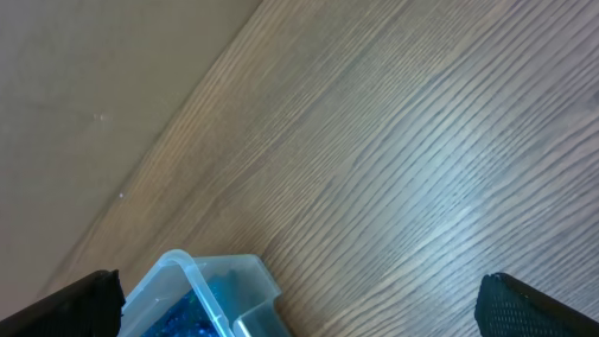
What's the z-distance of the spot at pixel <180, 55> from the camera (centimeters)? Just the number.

52.4

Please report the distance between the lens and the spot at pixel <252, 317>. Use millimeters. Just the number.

420

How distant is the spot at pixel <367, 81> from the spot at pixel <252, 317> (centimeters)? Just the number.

29.4

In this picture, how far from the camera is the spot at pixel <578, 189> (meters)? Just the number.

0.344

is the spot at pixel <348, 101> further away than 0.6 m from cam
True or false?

false

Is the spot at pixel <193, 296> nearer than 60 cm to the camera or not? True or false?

true

